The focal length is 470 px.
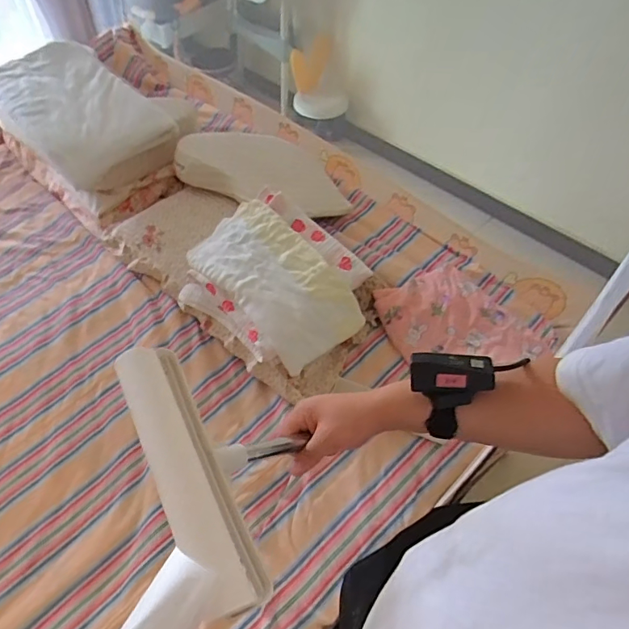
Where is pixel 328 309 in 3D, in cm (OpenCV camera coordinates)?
(2.4, -0.5, 104.4)

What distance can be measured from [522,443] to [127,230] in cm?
111.0

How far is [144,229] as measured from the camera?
46.33 inches

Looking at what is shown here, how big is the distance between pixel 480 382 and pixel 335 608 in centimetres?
55.7

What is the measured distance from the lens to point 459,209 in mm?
2618

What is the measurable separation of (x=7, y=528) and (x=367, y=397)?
0.81 metres

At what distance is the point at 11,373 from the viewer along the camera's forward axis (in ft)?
3.17

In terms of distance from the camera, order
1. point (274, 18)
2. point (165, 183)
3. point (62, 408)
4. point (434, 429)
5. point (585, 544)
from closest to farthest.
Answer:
point (585, 544), point (434, 429), point (62, 408), point (165, 183), point (274, 18)

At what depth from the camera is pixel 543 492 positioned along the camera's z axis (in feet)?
1.00

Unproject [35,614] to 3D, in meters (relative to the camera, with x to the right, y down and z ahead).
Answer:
(-0.496, 0.537, 0.711)

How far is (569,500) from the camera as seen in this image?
0.29m

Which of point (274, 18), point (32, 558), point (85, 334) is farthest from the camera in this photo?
point (274, 18)

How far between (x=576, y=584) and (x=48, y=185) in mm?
1594

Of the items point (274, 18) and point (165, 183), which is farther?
point (274, 18)

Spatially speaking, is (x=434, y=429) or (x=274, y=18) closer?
(x=434, y=429)

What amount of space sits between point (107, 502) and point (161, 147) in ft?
3.10

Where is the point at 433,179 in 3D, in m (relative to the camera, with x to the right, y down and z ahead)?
(0.592, -0.679, 2.697)

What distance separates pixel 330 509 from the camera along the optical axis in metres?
0.89

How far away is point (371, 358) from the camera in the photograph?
3.654ft

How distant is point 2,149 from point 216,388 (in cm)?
117.6

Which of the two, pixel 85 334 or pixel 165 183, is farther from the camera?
pixel 165 183

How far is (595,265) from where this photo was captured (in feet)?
7.78

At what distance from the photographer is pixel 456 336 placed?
114.9 cm
